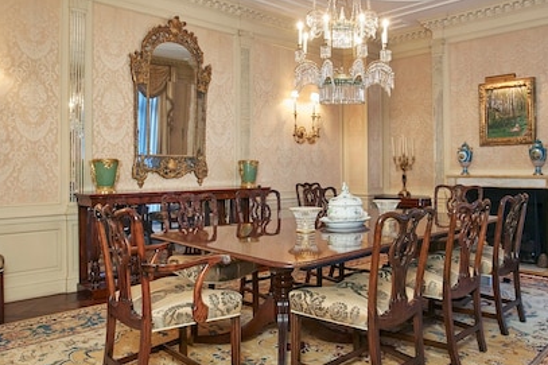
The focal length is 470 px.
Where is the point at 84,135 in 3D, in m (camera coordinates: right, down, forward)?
(-1.82, -0.46, 4.56)

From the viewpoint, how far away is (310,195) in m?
5.49

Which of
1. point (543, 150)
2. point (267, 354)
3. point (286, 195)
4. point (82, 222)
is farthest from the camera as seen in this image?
point (286, 195)

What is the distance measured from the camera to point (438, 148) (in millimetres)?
6305

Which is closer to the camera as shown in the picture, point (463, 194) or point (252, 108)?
point (463, 194)

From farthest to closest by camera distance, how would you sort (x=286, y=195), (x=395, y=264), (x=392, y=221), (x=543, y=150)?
1. (x=286, y=195)
2. (x=543, y=150)
3. (x=392, y=221)
4. (x=395, y=264)

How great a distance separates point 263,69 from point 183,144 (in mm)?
1592

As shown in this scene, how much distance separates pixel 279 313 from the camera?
2476mm

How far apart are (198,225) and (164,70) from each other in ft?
7.66

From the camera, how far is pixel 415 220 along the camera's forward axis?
226 centimetres

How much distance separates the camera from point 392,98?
717cm

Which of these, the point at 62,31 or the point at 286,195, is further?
the point at 286,195

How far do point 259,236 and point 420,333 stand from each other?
1122mm

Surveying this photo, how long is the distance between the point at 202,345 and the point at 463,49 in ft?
16.6

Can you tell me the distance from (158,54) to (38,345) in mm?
3144

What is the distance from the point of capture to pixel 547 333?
311cm

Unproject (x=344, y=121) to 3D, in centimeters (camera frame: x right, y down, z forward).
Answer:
(111, -96, 725)

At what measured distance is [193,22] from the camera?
5388mm

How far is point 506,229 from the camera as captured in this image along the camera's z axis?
10.6 ft

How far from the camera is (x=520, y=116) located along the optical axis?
5.52 metres

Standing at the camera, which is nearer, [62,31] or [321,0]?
[62,31]

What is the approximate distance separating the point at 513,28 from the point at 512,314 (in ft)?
12.2

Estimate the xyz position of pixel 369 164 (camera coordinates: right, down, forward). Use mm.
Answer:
(1465, -271, 7052)
